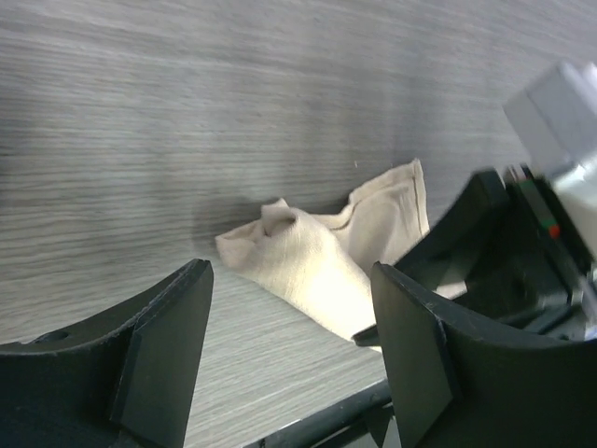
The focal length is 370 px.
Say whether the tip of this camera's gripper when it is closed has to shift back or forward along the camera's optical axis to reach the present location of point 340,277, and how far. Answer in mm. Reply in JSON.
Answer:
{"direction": "forward", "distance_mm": 58}

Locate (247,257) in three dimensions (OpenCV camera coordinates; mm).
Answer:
(-28, 17, 197)

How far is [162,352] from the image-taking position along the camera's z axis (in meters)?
0.093

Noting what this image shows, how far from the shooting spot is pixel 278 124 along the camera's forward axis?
0.204 meters

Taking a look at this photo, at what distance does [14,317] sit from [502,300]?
20.7 centimetres

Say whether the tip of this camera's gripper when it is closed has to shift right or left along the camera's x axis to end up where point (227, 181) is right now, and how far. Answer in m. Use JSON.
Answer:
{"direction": "left", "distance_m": 0.035}

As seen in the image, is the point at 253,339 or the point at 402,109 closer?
the point at 253,339

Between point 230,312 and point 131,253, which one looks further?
point 230,312

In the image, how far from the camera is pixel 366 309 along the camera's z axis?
223mm

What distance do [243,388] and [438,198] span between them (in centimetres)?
20.6

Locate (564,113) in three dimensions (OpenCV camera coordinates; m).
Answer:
(0.087, -0.037, 0.119)

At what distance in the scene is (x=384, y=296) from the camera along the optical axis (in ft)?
0.414

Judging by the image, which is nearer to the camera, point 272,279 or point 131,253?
point 131,253

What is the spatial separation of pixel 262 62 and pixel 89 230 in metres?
0.119

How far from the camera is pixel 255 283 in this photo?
0.212 metres

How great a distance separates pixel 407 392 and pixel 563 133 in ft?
0.318

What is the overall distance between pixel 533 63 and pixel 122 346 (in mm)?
421

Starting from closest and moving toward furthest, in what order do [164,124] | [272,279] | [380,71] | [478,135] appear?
[164,124]
[272,279]
[380,71]
[478,135]

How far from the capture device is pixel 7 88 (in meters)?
0.136

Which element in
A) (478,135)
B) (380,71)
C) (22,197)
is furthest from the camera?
(478,135)

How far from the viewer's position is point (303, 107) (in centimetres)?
21.1

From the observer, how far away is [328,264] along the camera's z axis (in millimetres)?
201

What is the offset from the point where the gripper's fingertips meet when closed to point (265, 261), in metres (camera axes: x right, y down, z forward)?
(-0.015, 0.001, 0.045)

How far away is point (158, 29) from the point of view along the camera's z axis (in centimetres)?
16.2

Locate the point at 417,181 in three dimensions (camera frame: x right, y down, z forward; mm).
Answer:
(89, -34, 276)

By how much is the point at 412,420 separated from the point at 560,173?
92 millimetres

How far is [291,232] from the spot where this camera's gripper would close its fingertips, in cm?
4.4
